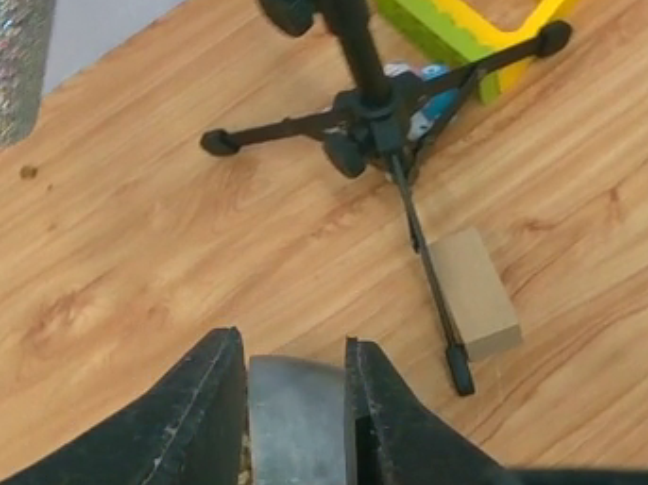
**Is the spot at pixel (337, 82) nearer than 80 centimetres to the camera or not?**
yep

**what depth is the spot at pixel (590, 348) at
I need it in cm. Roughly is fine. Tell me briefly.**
Around 34 centimetres.

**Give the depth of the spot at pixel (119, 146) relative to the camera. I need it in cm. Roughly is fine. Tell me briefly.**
Approximately 47 centimetres.

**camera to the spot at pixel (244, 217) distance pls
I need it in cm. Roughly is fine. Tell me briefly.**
Roughly 42 centimetres from the viewpoint.

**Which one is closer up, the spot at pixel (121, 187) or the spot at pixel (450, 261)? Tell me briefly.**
The spot at pixel (450, 261), by the look of it.

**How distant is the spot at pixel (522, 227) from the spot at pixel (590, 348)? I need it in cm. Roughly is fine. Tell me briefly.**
Close to 7 centimetres.

